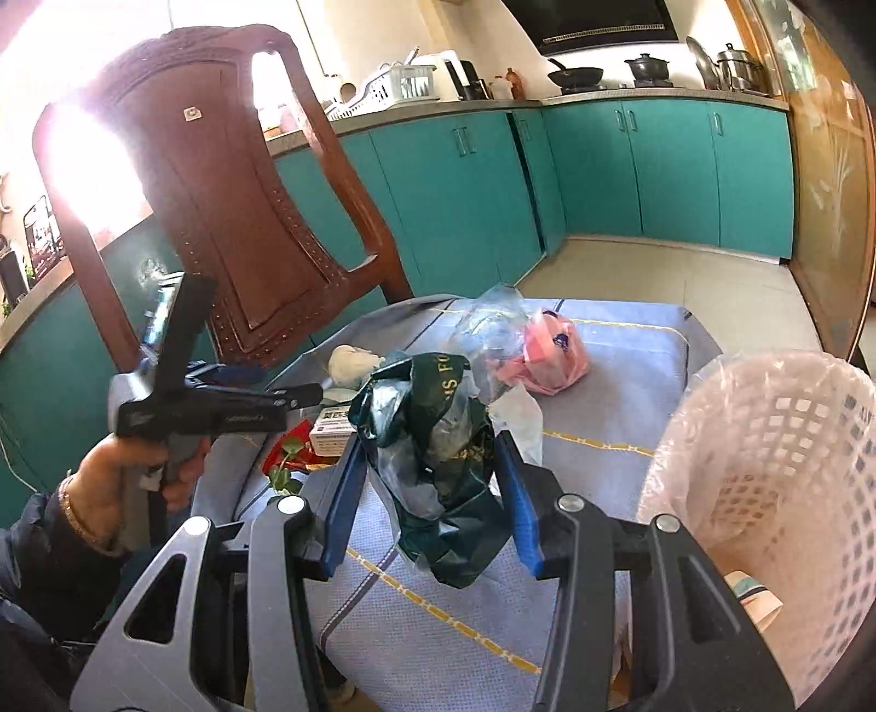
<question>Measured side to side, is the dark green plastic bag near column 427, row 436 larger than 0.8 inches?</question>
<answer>Yes</answer>
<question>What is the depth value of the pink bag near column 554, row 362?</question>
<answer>Roughly 9.7 inches</answer>
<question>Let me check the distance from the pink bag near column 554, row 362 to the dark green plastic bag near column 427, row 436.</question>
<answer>Roughly 6.9 inches</answer>
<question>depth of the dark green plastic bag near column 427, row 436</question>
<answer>Roughly 3.9 inches</answer>
